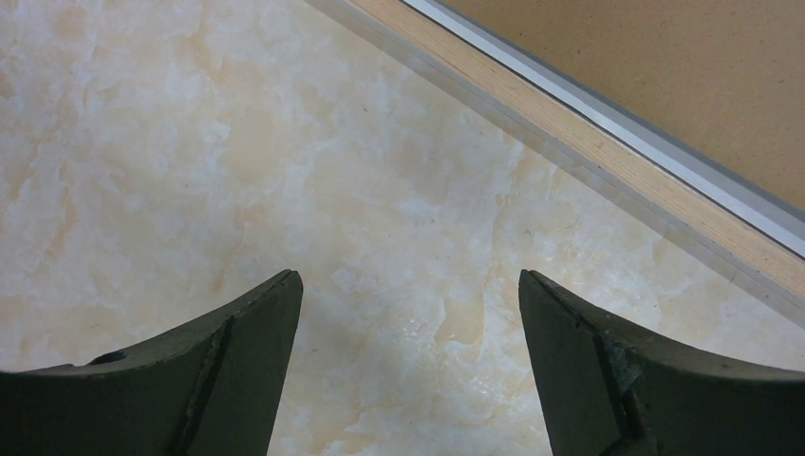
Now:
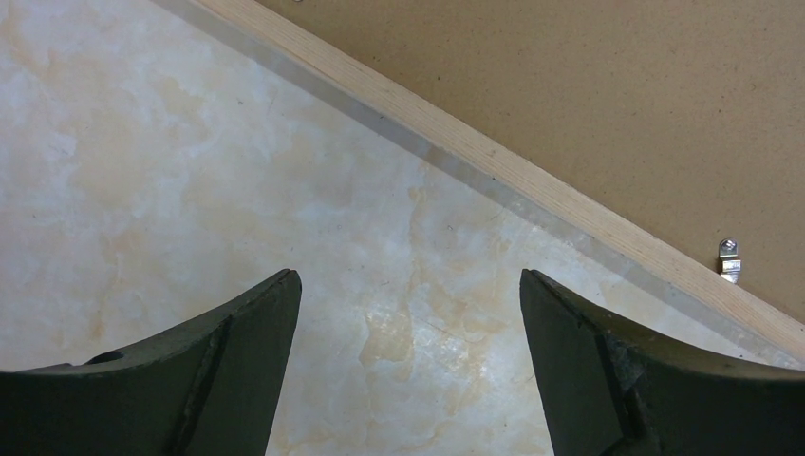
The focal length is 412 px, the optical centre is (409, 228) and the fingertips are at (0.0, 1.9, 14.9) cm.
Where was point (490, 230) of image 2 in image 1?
[564, 237]
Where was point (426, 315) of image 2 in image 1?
[498, 306]
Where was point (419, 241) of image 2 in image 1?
[499, 241]
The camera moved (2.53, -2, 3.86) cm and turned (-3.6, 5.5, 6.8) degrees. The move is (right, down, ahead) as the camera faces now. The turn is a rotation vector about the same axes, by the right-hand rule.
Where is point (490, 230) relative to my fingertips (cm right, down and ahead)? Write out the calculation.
Match in image 1: (564, 237)
Lens distortion: small
With the camera's turn undone = (564, 237) rotated by (3.6, -5.5, -6.8) degrees = (519, 196)
Disparity in y = 196 - 230 = -34 px
Pixels from centre = 196 - 228 = -32 px
Depth = (focal length * move down - pixels from centre * move ahead) / disparity = (412 * (-2) - (-32) * 3.86) / (-34) = (-824 - (-123.52)) / (-34) = -700.48 / (-34) = 20.6 cm
Right of the camera = (x - centre x) * depth / focal length = (490 - 409) * 20.6 / 412 = 4.1 cm
Down from the camera = (y - centre y) * depth / focal length = (230 - 228) * 20.6 / 412 = 0.1 cm
From the fingertips = (right, down, depth) - fingertips = (4.1, 0.1, 20.6) - (0.0, 1.9, 14.9) = (4.1, -1.8, 5.7) cm
Between the fingers? no
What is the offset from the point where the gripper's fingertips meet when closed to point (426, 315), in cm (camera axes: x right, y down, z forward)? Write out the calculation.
Match in image 1: (498, 306)
Lens distortion: small
With the camera's turn undone = (498, 306) rotated by (3.6, -5.5, -6.8) degrees = (464, 270)
Disparity in y = 270 - 315 = -45 px
Pixels from centre = 270 - 228 = 42 px
Depth = (focal length * move down - pixels from centre * move ahead) / disparity = (412 * (-2) - 42 * 3.86) / (-45) = (-824 - 162.12) / (-45) = -986.12 / (-45) = 21.9 cm
Right of the camera = (x - centre x) * depth / focal length = (426 - 409) * 21.9 / 412 = 0.9 cm
Down from the camera = (y - centre y) * depth / focal length = (315 - 228) * 21.9 / 412 = 4.6 cm
From the fingertips = (right, down, depth) - fingertips = (0.9, 4.6, 21.9) - (0.0, 1.9, 14.9) = (0.9, 2.7, 7.0) cm
Between the fingers? no
